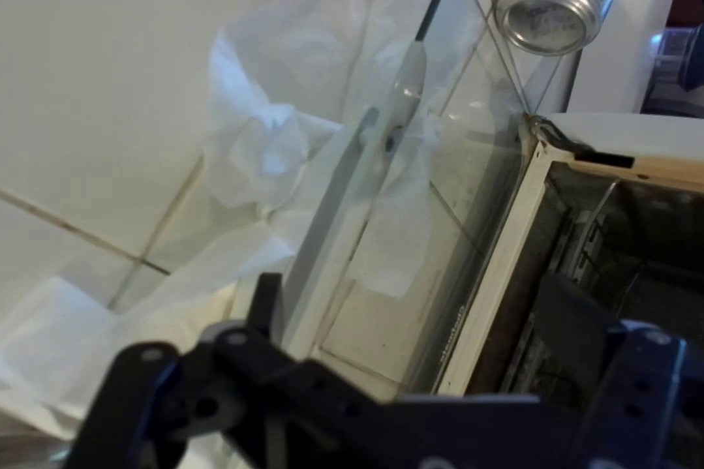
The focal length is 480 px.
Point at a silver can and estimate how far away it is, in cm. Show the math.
Location: (551, 27)
Endpoints: (499, 27), (599, 27)
Size in the image = 599 − 499 = 100 px
Physical size ≈ 5.3 cm
Distance = focal length × physical size ÷ size in the image = 480 × 5.3 ÷ 100 = 25.4 cm
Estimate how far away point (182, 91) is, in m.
0.160
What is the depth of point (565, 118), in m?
0.305
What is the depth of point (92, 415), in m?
0.089
